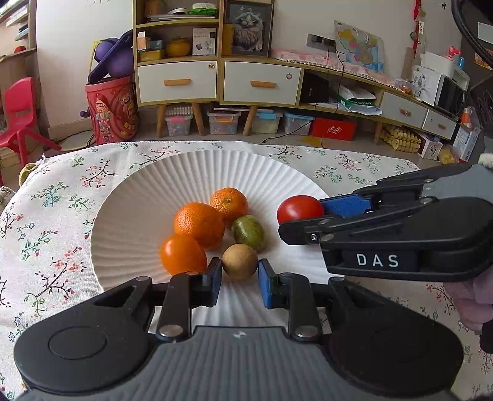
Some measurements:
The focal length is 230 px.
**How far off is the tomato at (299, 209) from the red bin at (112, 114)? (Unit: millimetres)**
1102 mm

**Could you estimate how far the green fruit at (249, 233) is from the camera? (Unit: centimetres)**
19 cm, roughly.

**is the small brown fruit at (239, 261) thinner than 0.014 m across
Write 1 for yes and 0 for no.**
0

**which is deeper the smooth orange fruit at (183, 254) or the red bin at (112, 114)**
The red bin is deeper.

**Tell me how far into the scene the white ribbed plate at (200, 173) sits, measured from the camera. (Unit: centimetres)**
The depth is 24 cm.

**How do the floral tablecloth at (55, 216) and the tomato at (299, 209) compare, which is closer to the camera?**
The tomato, it seems.

